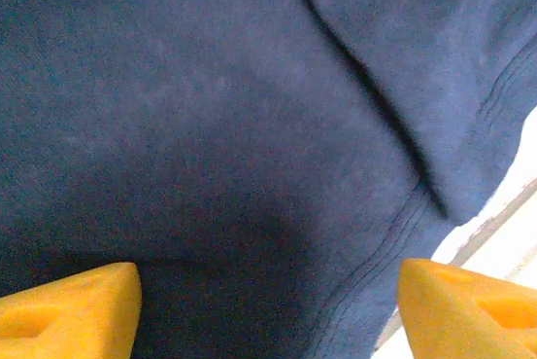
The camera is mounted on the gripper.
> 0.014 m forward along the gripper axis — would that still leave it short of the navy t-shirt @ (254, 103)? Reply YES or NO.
YES
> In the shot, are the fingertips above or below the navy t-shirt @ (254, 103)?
below
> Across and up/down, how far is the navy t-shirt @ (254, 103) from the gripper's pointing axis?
0.004 m left, 0.034 m up
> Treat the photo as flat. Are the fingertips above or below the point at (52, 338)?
above
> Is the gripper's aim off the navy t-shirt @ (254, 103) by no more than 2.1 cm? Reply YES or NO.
NO
